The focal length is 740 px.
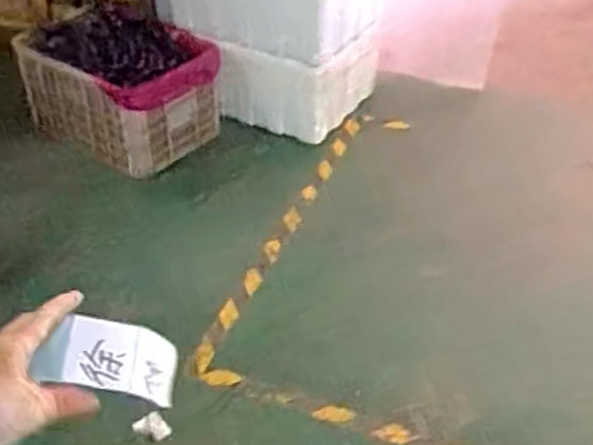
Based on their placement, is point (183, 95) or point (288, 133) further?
point (288, 133)

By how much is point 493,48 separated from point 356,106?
584mm

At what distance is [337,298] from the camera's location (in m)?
2.137

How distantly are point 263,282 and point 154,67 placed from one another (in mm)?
874

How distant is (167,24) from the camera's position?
252.2 centimetres

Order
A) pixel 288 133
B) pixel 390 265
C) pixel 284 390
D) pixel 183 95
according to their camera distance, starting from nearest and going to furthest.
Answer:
pixel 284 390, pixel 390 265, pixel 183 95, pixel 288 133

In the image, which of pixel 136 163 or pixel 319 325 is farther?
pixel 136 163

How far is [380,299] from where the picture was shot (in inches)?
83.08

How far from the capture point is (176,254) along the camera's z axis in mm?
2171

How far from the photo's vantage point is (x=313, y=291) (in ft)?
7.075

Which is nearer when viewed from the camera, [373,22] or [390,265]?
[390,265]

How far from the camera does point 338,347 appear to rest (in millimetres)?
2111

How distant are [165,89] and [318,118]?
0.521 m

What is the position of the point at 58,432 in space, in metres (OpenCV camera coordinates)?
(-0.541, 0.478, 1.661)

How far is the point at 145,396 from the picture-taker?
0.574 metres

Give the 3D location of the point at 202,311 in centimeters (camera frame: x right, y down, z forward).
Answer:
(-26.6, 25.1, 208.5)

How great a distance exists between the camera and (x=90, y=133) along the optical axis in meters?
2.505

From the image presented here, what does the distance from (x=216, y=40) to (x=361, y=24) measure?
49.0cm

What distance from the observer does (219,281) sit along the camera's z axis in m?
2.134

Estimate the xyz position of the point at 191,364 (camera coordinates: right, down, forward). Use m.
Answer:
(-0.257, 0.346, 1.789)

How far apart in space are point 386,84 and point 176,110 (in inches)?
31.86

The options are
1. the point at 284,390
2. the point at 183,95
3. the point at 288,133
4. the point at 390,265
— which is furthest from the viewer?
the point at 288,133

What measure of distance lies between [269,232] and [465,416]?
774mm
